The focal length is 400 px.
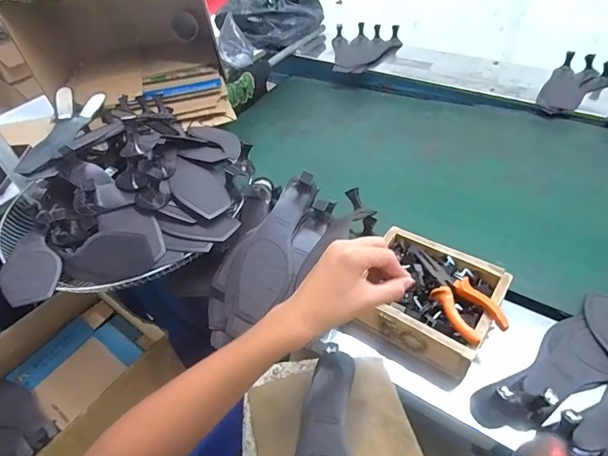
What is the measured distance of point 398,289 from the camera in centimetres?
41.1

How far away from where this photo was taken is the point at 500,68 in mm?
1082

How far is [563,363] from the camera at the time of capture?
49.9cm

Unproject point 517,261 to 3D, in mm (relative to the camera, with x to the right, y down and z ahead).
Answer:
(361, 57, 676)

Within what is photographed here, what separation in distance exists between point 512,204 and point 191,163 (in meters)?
0.583

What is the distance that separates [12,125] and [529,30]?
2.094 m

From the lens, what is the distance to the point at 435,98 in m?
1.071

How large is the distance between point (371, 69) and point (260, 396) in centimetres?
95.4

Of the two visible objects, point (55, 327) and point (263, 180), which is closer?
point (263, 180)

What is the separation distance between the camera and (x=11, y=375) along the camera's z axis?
2.720 ft

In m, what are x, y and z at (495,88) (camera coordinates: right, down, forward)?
(0.479, -0.350, 1.001)

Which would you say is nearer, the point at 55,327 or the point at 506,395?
the point at 506,395

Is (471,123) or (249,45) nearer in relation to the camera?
(471,123)

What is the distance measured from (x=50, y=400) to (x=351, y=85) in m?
1.055

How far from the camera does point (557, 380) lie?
1.586 feet

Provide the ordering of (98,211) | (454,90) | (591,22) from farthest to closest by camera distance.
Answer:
(591,22)
(454,90)
(98,211)

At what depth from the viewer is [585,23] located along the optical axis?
5.953 ft

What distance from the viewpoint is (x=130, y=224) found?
0.614 metres

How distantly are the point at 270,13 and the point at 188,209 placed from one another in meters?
0.855

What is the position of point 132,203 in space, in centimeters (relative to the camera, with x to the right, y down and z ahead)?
(-26.6, -3.8, 61.9)

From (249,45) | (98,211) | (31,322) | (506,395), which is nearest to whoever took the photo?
(506,395)

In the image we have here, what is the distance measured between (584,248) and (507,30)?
1694mm

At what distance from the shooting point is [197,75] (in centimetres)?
104.6
